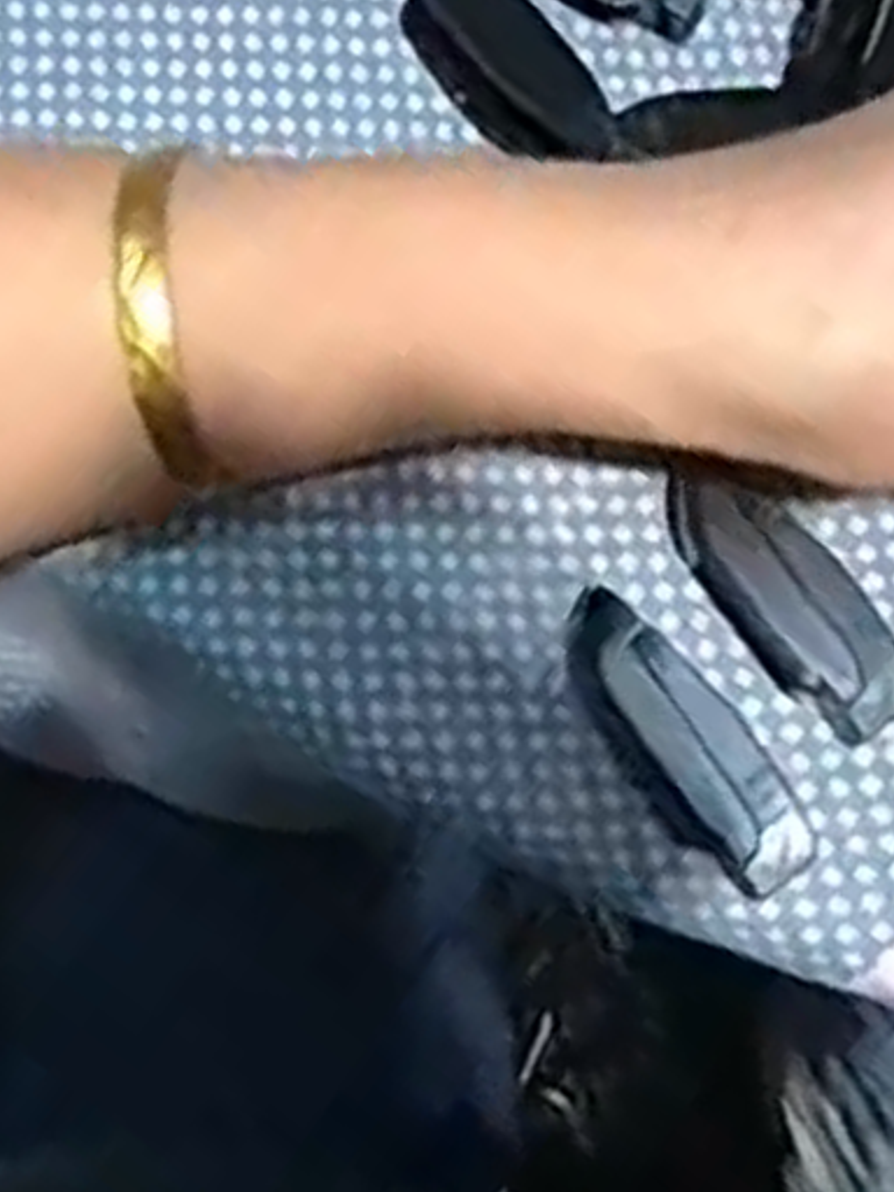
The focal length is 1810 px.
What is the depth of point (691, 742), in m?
0.29
